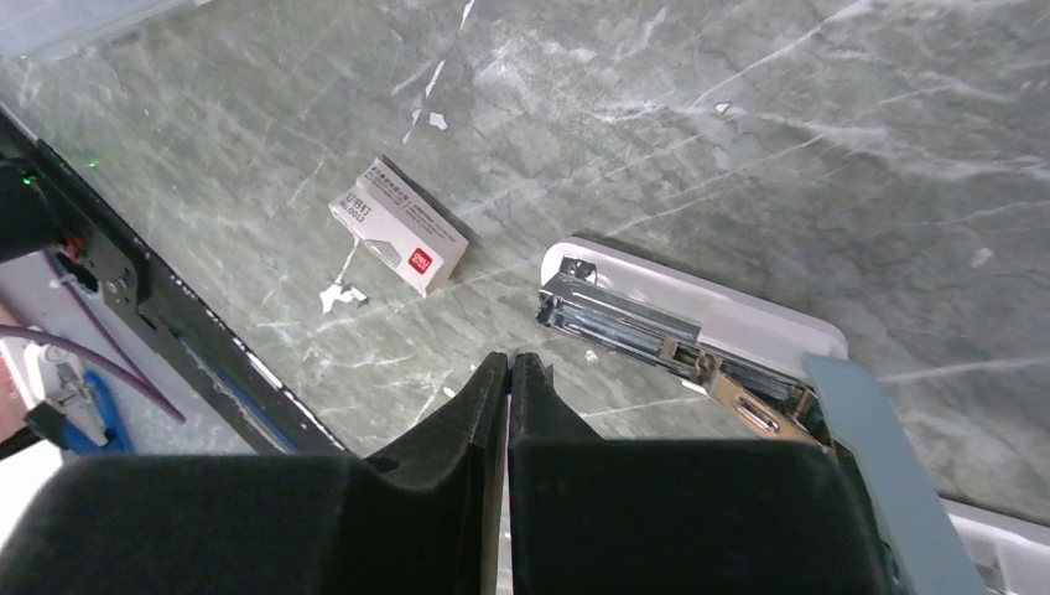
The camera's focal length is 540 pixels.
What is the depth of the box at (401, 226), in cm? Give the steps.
Real size ≈ 3.0 cm
Edges: (375, 253), (426, 202)
Size in the image = sqrt((426 - 375)^2 + (253 - 202)^2) = 72 px
Distance from the camera = focal length * real size / size in the image = 540 * 3.0 / 72 = 22.5 cm
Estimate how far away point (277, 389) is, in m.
0.385
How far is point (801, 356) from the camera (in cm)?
15.6
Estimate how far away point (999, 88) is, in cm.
12.4
